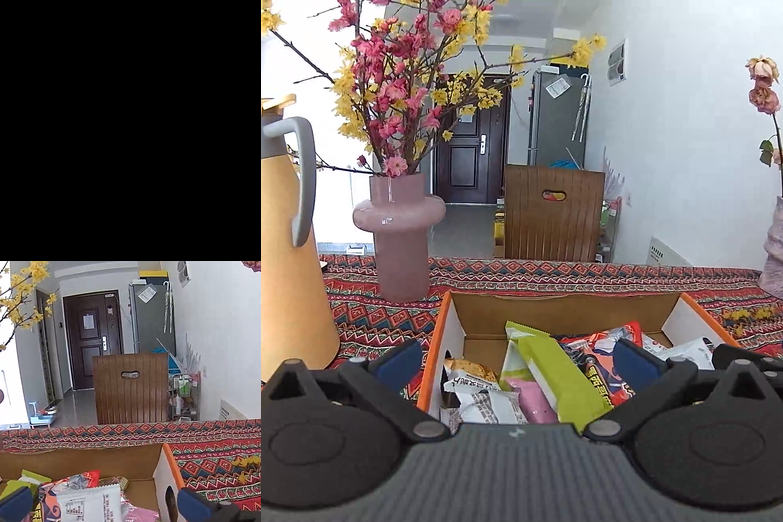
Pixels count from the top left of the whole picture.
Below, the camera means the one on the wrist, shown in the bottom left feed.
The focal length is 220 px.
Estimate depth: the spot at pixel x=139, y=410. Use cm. approx. 116.7 centimeters
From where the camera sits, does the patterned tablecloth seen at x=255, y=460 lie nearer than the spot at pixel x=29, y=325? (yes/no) yes
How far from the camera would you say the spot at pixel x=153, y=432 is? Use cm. approx. 55.9 centimeters
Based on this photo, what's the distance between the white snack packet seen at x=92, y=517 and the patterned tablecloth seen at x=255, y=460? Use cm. approx. 33.4 centimeters
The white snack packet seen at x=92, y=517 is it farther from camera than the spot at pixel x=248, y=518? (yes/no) yes
